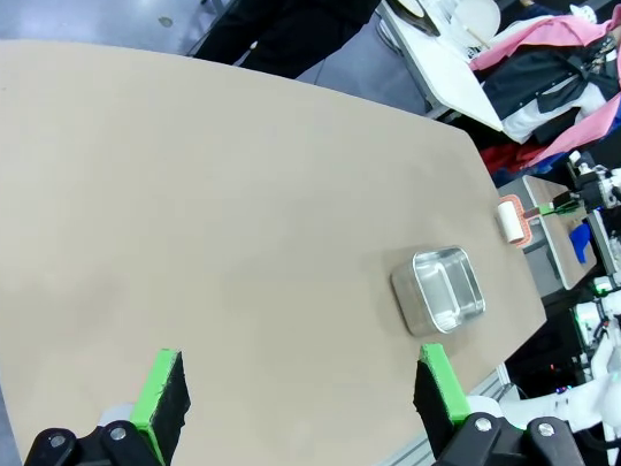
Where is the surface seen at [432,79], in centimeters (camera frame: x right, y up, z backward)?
(39.5, 49.0, -124.3)

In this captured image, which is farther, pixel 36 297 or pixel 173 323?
pixel 173 323

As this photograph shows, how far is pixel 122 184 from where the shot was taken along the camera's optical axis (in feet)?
1.34

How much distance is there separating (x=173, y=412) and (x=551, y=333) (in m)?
2.10

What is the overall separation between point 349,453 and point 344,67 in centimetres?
239.7

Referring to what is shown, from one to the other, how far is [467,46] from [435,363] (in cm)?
208.7

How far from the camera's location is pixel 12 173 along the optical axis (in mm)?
330

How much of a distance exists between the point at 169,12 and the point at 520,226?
1775mm

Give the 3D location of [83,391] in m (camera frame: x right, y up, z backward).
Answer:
(-0.193, -0.135, -0.301)

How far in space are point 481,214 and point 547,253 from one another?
44.98 inches

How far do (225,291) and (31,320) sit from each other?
0.671 feet

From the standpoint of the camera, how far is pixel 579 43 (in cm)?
126.6

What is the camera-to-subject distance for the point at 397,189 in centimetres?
75.2

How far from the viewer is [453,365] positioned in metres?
0.64

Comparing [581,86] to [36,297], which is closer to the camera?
[36,297]

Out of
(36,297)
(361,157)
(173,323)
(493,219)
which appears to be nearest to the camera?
(36,297)

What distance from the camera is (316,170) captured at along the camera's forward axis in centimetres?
62.2

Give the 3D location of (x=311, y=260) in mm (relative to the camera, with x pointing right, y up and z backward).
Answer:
(1, -36, -537)

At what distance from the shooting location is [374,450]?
0.47 m

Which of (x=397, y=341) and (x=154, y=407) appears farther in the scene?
(x=397, y=341)

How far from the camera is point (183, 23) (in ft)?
5.83

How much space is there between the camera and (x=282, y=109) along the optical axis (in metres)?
0.63

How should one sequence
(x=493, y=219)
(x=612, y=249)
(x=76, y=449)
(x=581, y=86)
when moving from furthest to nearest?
(x=612, y=249)
(x=581, y=86)
(x=493, y=219)
(x=76, y=449)
